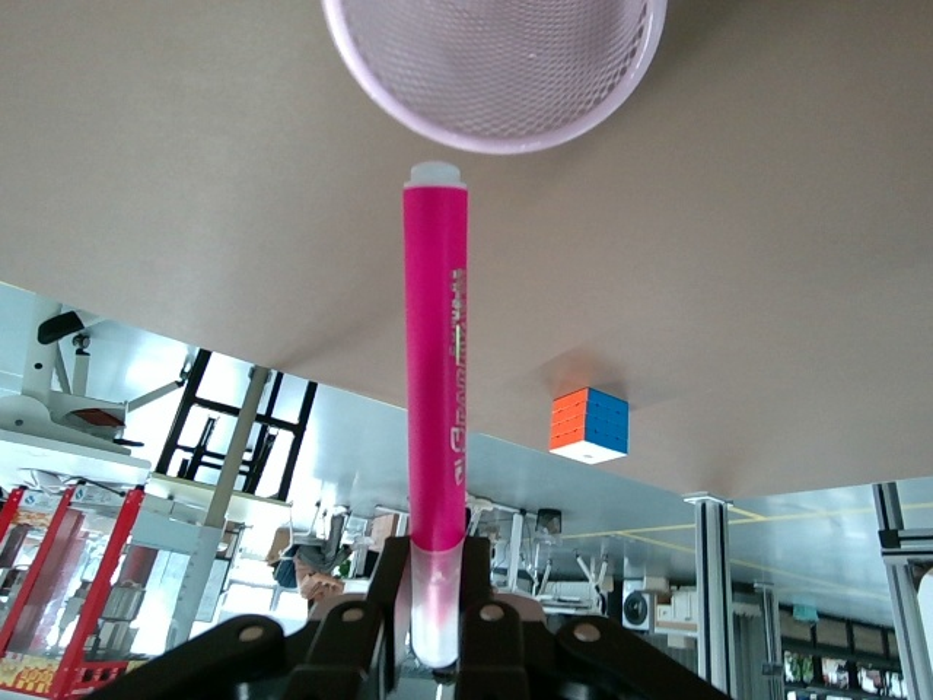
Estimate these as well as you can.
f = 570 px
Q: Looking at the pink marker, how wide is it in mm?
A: 14 mm
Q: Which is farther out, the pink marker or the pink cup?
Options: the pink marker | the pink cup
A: the pink cup
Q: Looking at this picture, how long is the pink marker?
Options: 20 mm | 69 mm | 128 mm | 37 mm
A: 128 mm
